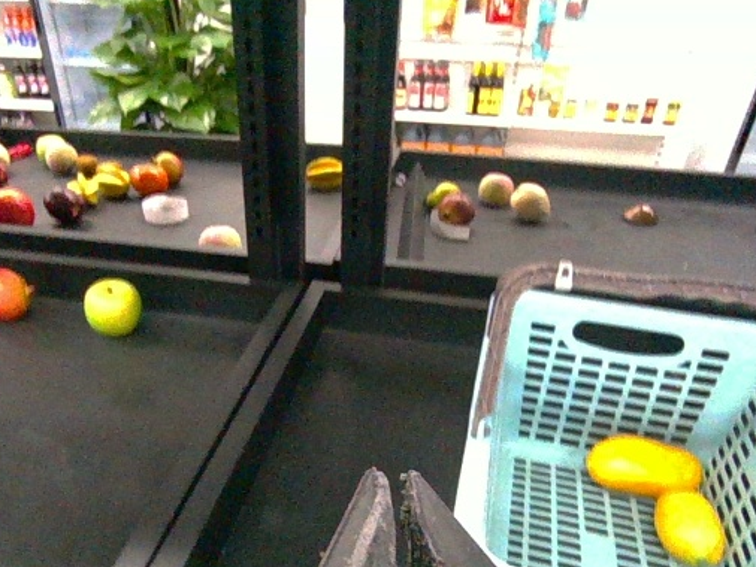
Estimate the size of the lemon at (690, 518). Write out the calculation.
True span ≈ 7.4 cm
Edge pixels: (690, 490), (690, 566)
Span in pixels = 566 − 490 = 76 px
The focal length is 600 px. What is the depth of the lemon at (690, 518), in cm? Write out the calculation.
Depth = focal length × true span / span in pixels = 600 × 7.4 / 76 = 58.4 cm
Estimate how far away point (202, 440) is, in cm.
64.1
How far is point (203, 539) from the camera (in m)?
0.546
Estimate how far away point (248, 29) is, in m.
0.758
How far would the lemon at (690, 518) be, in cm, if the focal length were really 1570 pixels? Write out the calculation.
Depth = focal length × true span / span in pixels = 1570 × 7.4 / 76 = 152.9 cm
